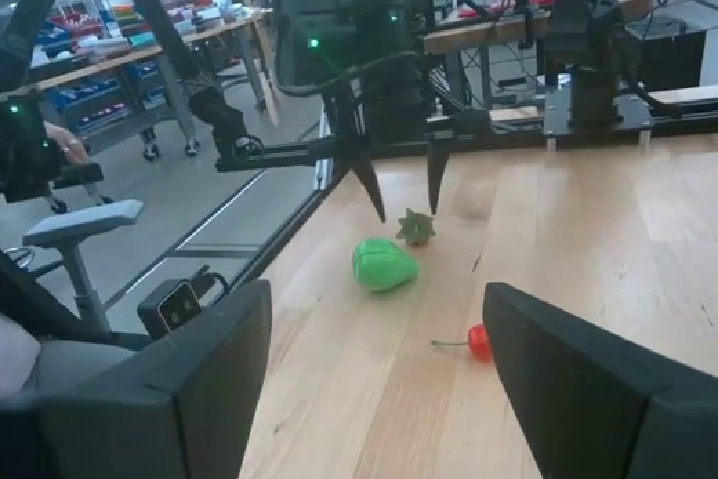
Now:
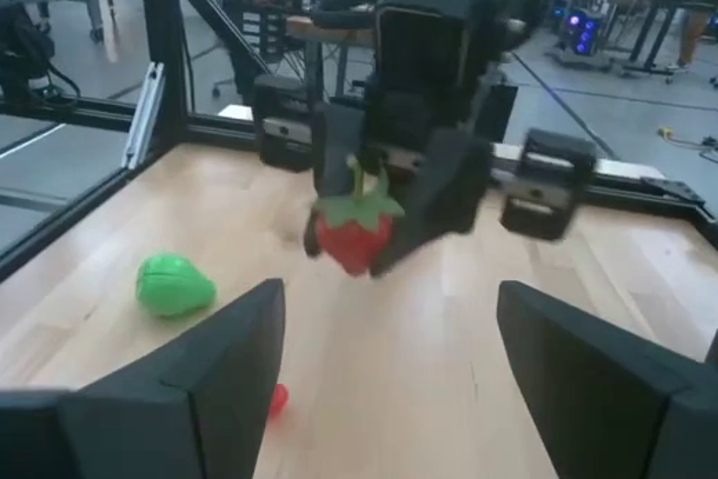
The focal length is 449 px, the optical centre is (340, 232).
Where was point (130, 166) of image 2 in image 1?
[321, 187]
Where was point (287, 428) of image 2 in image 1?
hidden
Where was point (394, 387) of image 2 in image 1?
[611, 326]
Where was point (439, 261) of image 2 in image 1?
[640, 213]
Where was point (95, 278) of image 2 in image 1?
[317, 272]
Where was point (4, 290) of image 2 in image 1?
hidden
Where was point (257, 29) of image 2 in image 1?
hidden
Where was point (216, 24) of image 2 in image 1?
hidden
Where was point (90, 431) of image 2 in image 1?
on the gripper
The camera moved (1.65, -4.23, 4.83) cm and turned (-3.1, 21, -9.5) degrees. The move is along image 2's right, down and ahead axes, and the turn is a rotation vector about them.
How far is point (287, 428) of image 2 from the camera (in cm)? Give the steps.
Same point in image 1: hidden, so can't triangulate
Estimated depth: about 29.0 cm
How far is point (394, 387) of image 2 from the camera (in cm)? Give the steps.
Same point in image 1: (611, 326)
Lens distortion: small
Without the rotation = (611, 326) rotated by (3.1, -21, 9.5) degrees = (405, 316)
Disparity in y = 316 - 387 = -71 px
Pixels from centre = 316 - 232 = 84 px
Depth = (focal length * move down - pixels from centre * move ahead) / disparity = (449 * (-4.23) - 84 * 4.83) / (-71) = (-1899.27 - 405.72) / (-71) = -2304.99 / (-71) = 32.5 cm
